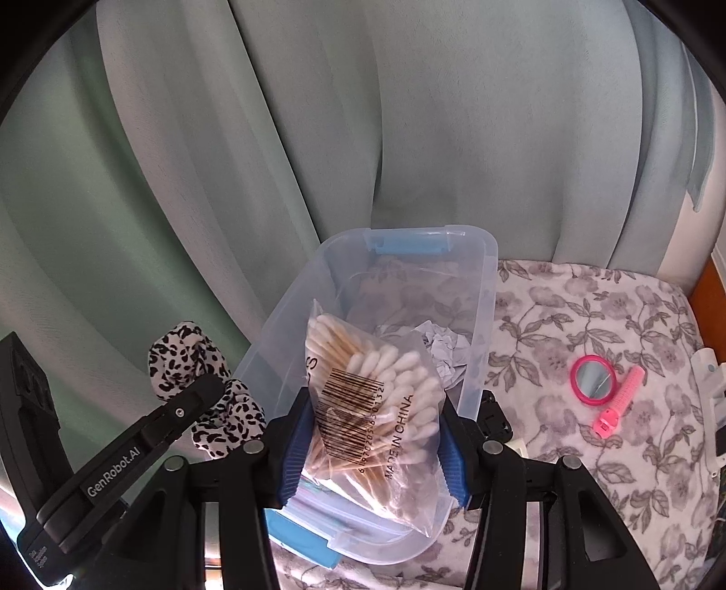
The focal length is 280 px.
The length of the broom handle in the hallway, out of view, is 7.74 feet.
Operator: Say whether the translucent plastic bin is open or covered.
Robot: The translucent plastic bin is open at the top.
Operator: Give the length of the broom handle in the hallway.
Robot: The broom handle in the hallway is 7.74 feet long.
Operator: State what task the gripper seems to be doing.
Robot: Moving a bag of cotton swabs into or out of a plastic bin
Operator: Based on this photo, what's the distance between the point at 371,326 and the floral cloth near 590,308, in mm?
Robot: ~354 mm
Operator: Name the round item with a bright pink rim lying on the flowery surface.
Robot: A small mirror
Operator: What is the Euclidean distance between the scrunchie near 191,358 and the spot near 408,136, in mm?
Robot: ~329 mm
